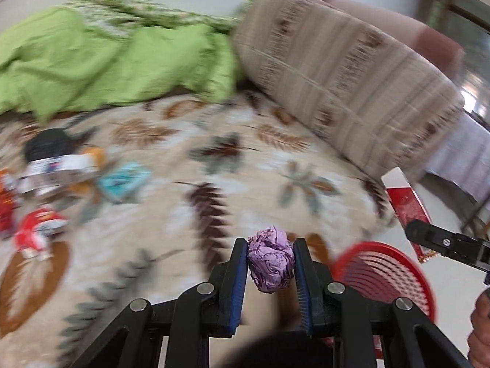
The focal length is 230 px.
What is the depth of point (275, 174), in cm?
44.6
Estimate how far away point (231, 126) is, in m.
0.565
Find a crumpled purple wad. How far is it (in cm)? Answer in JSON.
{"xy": [270, 264], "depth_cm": 10.3}
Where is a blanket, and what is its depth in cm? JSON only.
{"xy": [234, 170], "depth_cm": 42.4}
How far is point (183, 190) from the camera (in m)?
0.346
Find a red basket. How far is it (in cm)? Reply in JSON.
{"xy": [385, 272], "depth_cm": 36.8}
